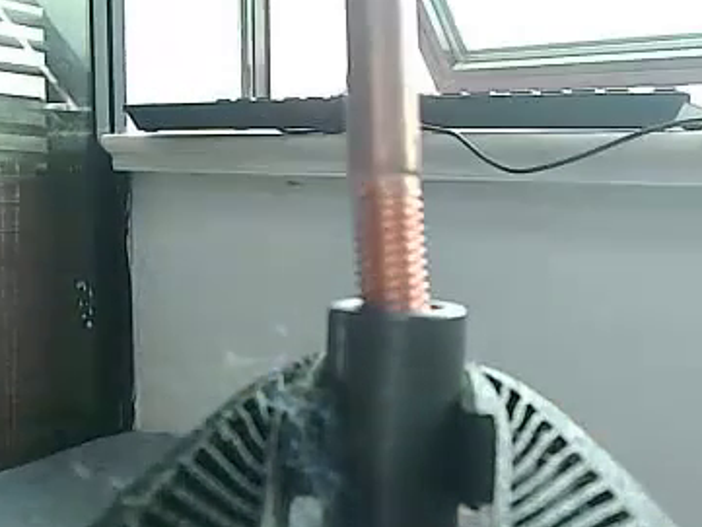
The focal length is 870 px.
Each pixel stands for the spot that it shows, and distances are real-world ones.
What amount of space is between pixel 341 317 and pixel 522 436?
28mm

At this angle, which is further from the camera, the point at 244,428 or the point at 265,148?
the point at 265,148

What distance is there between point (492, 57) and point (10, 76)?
44.8cm

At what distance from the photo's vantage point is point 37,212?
0.851 metres

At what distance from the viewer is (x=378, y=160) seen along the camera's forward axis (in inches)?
4.65

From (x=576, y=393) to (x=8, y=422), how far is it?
519 mm

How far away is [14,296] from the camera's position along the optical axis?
2.723 ft

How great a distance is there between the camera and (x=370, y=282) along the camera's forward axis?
11.7 centimetres

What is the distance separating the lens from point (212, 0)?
893 millimetres

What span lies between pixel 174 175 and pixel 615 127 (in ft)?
1.503

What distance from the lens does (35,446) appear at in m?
0.849

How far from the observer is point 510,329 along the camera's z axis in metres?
0.616

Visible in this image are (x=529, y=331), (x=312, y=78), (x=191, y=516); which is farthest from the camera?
(x=312, y=78)

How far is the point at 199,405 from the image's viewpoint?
2.823 ft

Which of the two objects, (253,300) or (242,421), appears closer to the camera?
(242,421)

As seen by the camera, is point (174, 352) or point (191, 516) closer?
point (191, 516)

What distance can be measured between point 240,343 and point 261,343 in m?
0.027

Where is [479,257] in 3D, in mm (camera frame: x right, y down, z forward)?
(93, -4, 630)

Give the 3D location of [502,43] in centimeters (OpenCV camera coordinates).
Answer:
(12.3, -18.0, 70.0)

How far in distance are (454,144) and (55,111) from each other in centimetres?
42.9

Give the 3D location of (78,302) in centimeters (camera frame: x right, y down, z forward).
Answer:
(-25.8, 3.6, 87.9)

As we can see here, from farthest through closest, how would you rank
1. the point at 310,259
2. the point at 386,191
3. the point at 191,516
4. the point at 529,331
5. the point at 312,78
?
the point at 312,78, the point at 310,259, the point at 529,331, the point at 386,191, the point at 191,516

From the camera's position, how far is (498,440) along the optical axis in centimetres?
10.7
